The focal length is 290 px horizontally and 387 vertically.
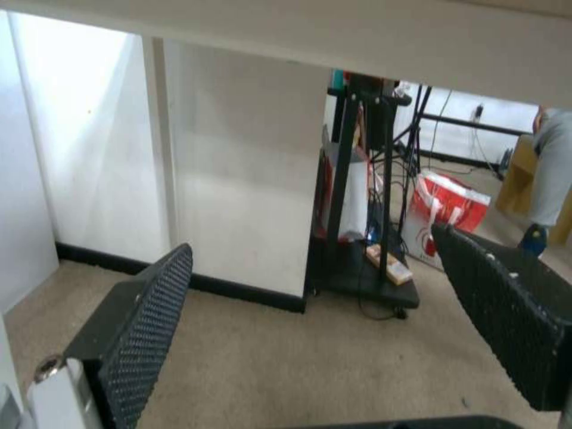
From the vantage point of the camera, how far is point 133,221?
0.973 m

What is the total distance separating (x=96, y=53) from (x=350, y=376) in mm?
1006

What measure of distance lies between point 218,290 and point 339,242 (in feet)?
1.709

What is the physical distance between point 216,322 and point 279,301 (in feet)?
0.713

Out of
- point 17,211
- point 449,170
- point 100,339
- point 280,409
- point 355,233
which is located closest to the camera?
point 100,339

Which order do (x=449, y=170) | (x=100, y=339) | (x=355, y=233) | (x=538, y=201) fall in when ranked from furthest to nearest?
1. (x=449, y=170)
2. (x=538, y=201)
3. (x=355, y=233)
4. (x=100, y=339)

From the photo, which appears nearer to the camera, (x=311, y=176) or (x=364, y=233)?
(x=311, y=176)

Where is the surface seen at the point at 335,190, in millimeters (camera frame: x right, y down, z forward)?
(161, -76, 984)

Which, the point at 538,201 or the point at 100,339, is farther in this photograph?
the point at 538,201

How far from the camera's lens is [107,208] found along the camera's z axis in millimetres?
964

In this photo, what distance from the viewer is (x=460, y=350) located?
3.245 ft

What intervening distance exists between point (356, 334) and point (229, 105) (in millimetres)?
683

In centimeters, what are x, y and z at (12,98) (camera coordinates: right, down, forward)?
(-76.6, -25.7, 79.2)

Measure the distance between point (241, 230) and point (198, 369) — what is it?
0.331 m

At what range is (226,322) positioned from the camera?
942mm

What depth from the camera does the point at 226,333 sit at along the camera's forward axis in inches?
35.81

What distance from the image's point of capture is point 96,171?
92.3cm

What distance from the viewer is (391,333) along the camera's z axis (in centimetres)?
100.1

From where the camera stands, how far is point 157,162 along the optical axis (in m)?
0.780

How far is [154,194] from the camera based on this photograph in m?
0.931

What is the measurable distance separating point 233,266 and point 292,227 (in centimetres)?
23.5

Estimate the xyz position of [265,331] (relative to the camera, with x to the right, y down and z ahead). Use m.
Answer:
(-0.071, 0.268, 0.934)

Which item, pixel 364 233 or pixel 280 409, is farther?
pixel 364 233
